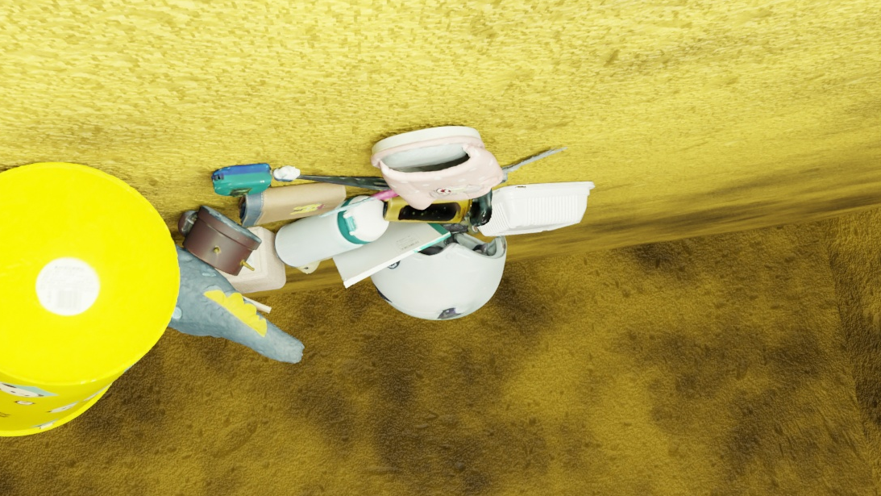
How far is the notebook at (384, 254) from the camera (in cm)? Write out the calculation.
Edge pixels: (339, 274), (440, 224)
Actual span across the view ≈ 15.6 cm
Span in pixels = sqrt((440 - 339)^2 + (274 - 224)^2) = 113 px
Focal length ≈ 740 px
Depth = focal length * actual span / span in pixels = 740 * 15.6 / 113 = 102.2 cm
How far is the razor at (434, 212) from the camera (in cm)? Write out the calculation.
Edge pixels: (384, 215), (492, 209)
Actual span across the view ≈ 13.9 cm
Span in pixels = sqrt((492 - 384)^2 + (215 - 209)^2) = 108 px
Depth = focal length * actual span / span in pixels = 740 * 13.9 / 108 = 95.2 cm
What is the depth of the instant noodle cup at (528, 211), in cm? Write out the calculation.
Edge pixels: (477, 227), (582, 218)
Actual span across the view ≈ 15.9 cm
Span in pixels = sqrt((582 - 477)^2 + (227 - 218)^2) = 105 px
Depth = focal length * actual span / span in pixels = 740 * 15.9 / 105 = 112.1 cm
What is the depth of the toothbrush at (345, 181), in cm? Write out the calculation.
Edge pixels: (271, 172), (387, 183)
Actual span across the view ≈ 12.5 cm
Span in pixels = sqrt((387 - 271)^2 + (183 - 172)^2) = 117 px
Depth = focal length * actual span / span in pixels = 740 * 12.5 / 117 = 79.1 cm
